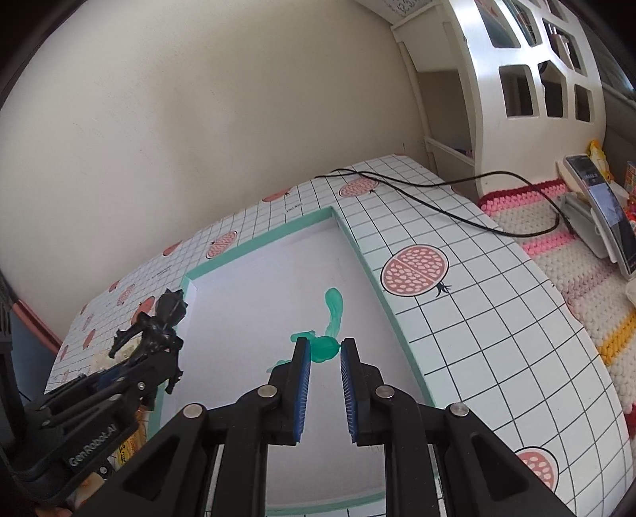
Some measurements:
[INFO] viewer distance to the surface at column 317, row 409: 15.4 centimeters
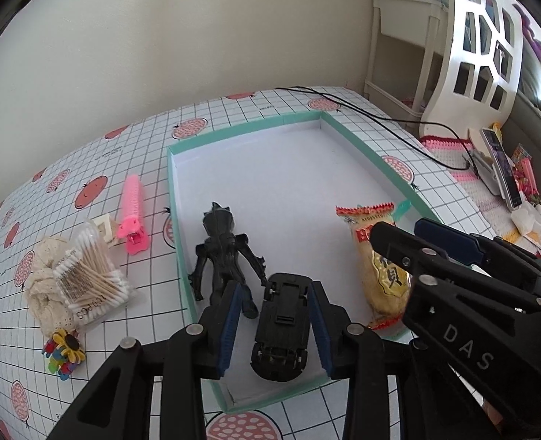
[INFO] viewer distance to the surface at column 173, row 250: 19.6 centimeters
